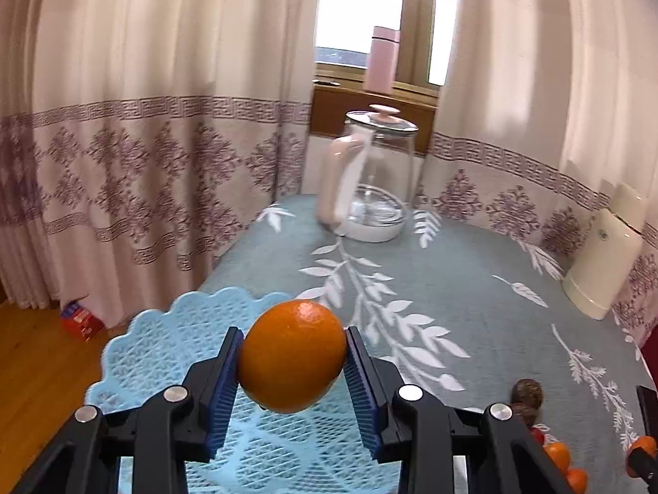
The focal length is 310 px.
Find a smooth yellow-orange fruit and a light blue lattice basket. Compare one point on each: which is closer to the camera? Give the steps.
Smooth yellow-orange fruit: at (294, 347), depth ≈ 10.0 cm
Light blue lattice basket: at (292, 485), depth ≈ 17.5 cm
Comparison: 10.0 < 17.5
Answer: smooth yellow-orange fruit
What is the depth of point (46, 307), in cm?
113.4
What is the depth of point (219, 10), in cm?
49.5
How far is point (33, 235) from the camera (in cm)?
97.7
